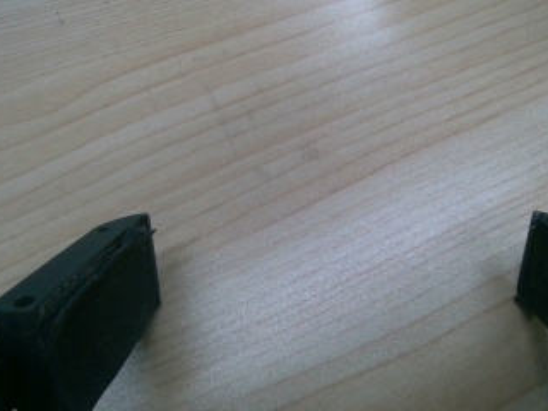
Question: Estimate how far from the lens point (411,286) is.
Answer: Approximately 9.5cm

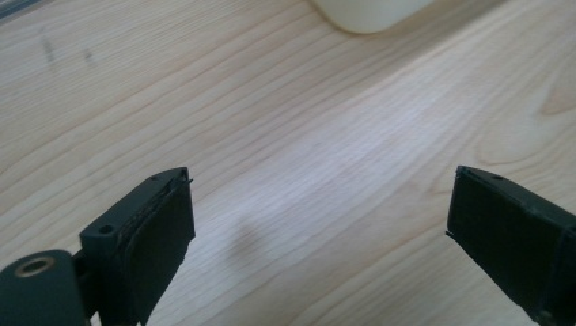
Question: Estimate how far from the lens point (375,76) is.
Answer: Approximately 15.8cm

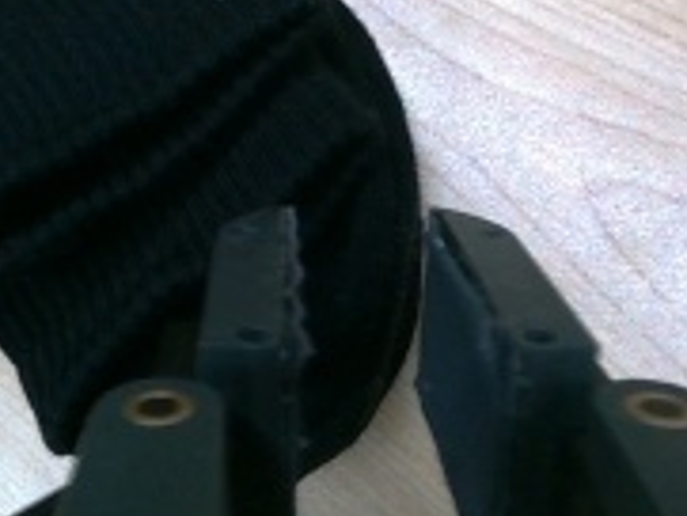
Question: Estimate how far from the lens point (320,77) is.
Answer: Approximately 12.1cm

